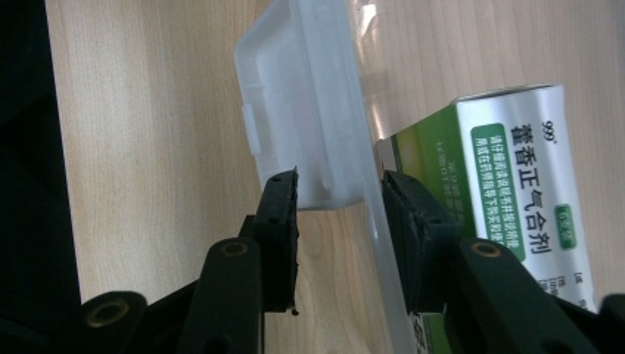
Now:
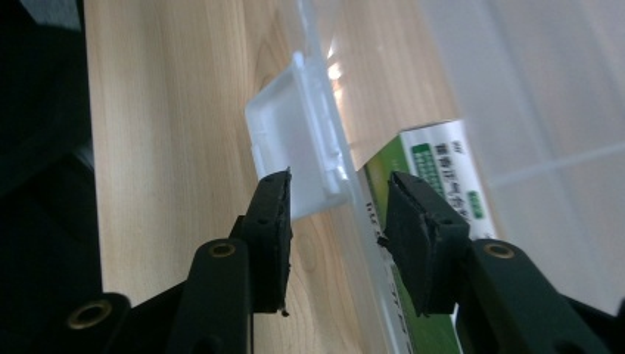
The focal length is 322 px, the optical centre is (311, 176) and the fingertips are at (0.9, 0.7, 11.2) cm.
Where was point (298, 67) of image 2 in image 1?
out of view
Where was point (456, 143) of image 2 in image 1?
[548, 126]
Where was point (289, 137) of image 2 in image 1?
[290, 96]
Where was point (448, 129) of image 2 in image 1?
[538, 100]
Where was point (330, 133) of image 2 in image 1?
[341, 101]
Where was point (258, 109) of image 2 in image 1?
[252, 53]
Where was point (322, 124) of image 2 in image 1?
[328, 87]
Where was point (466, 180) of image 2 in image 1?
[555, 183]
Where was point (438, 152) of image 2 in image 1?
[516, 136]
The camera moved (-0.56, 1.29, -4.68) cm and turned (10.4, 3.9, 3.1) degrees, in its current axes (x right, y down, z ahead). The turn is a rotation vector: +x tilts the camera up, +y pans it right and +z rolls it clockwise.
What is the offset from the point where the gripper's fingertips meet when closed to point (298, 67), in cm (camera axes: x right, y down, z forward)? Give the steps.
Same point in image 1: out of view, so can't triangulate
Depth ≈ 14.2 cm
Right of the camera = (x − centre x) × depth ÷ focal length = (298 − 311) × 14.2 ÷ 322 = -0.6 cm
Down from the camera = (y − centre y) × depth ÷ focal length = (67 − 176) × 14.2 ÷ 322 = -4.8 cm
From the fingertips = (right, down, depth) − fingertips = (-0.6, -4.8, 14.2) − (0.9, 0.7, 11.2) = (-1.5, -5.5, 3.0) cm
Between the fingers? no
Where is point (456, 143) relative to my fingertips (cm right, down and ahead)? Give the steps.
Same point in image 1: (548, 126)
Lens distortion: small
Without the rotation = (548, 126) rotated by (-10.4, -3.9, -3.1) degrees = (511, 174)
Parallax in x = 511 − 456 = 55 px
Pixels from centre = 511 − 311 = 200 px
Depth = (focal length × move right − pixels from centre × move ahead) ÷ parallax = (322 × (-0.56) − 200 × (-4.68)) ÷ 55 = (-180.32 − (-936)) ÷ 55 = 755.68 ÷ 55 = 13.7 cm
Right of the camera = (x − centre x) × depth ÷ focal length = (456 − 311) × 13.7 ÷ 322 = 6.2 cm
Down from the camera = (y − centre y) × depth ÷ focal length = (143 − 176) × 13.7 ÷ 322 = -1.4 cm
From the fingertips = (right, down, depth) − fingertips = (6.2, -1.4, 13.7) − (0.9, 0.7, 11.2) = (5.3, -2.1, 2.5) cm
Between the fingers? no
